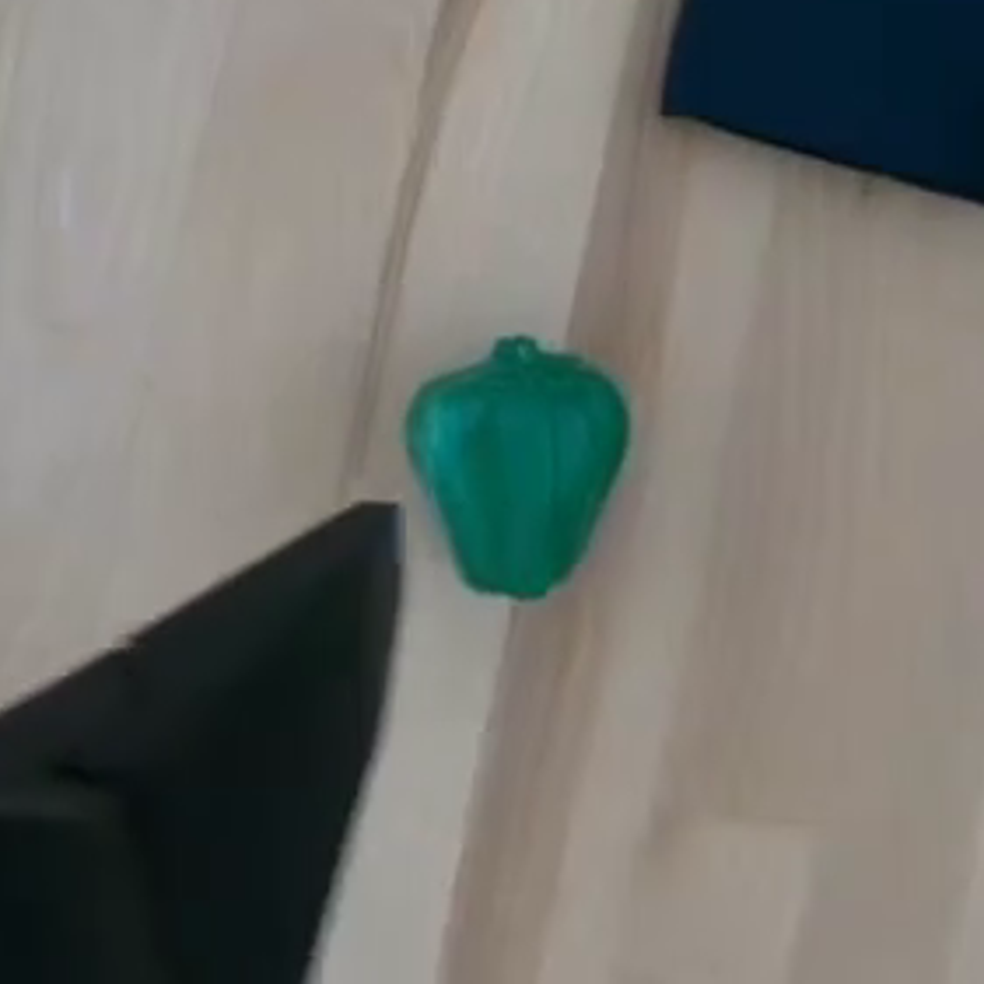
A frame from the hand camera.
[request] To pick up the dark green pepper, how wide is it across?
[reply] 4.9 cm or so.
